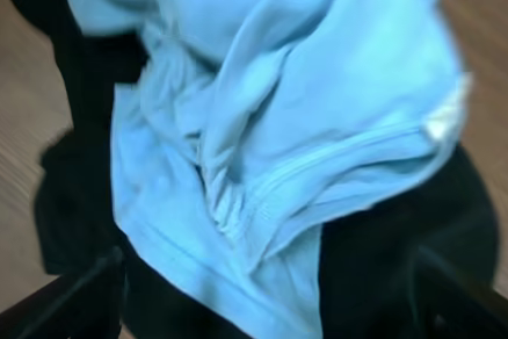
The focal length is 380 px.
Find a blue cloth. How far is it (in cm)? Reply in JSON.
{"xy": [289, 115], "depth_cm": 15.6}
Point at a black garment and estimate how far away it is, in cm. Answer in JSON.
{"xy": [438, 217], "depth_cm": 21.3}
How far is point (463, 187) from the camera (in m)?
0.228
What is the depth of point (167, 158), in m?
0.191
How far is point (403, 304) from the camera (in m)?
0.203
